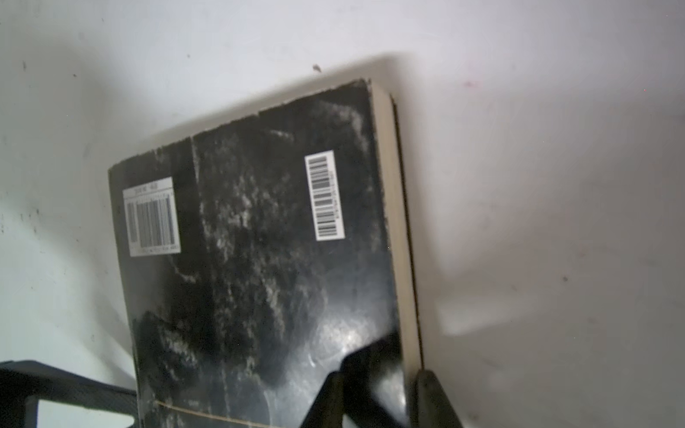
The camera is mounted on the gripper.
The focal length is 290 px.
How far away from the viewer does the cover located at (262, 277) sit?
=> 9.9 centimetres
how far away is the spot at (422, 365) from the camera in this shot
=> 8.7 centimetres
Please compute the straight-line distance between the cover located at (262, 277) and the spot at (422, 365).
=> 5.8 centimetres
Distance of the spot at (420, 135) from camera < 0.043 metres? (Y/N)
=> N
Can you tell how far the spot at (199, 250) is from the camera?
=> 11.5 centimetres
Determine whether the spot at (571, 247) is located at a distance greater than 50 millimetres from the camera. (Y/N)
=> Y
